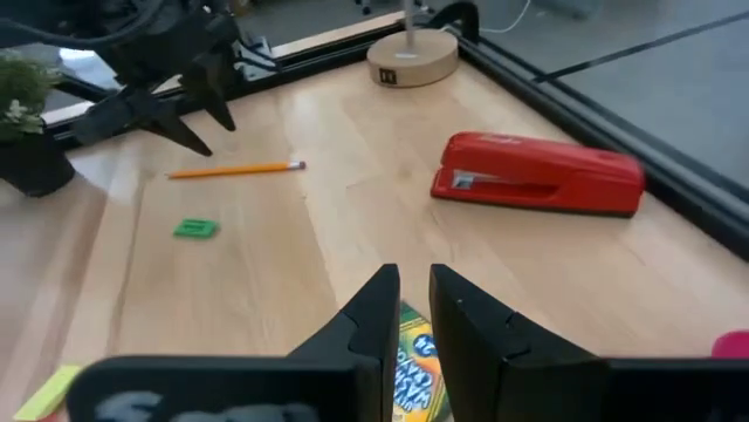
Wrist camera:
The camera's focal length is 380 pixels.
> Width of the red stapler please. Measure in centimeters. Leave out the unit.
5.9
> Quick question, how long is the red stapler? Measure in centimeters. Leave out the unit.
16.7
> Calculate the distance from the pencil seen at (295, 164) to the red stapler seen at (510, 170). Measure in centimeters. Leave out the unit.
25.1
